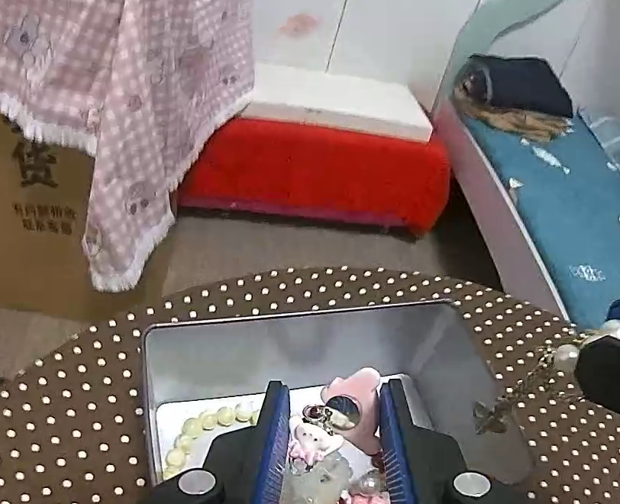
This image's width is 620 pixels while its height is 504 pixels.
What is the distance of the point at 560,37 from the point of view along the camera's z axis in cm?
132.2

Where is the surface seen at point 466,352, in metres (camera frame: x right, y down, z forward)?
(0.072, 0.046, 0.207)

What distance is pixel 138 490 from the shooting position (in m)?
0.188

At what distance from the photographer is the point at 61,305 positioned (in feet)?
3.406

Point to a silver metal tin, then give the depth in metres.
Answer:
[412,346], 0.239 metres

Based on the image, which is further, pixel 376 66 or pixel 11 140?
pixel 376 66

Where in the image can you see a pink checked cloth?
(85,70)

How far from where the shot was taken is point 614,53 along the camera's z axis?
4.380ft

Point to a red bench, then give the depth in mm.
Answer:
[311, 176], 1291 mm

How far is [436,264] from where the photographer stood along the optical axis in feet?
4.713

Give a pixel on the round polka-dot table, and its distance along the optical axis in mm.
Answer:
[44,451], 190 mm

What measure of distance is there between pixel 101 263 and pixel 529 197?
0.922 m

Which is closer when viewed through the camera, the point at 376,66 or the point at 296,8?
the point at 296,8

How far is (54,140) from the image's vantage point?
640 millimetres

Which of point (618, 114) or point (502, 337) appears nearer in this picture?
point (502, 337)

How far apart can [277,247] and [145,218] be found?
0.646 metres

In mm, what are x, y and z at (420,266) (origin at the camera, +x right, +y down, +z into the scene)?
(337, 42, 1418)

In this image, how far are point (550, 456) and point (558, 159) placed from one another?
1205 millimetres

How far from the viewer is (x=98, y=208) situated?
65.7 centimetres

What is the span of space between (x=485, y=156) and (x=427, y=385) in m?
1.059

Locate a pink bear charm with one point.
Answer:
(307, 439)

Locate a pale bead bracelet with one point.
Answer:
(202, 427)

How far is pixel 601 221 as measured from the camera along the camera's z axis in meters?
1.021
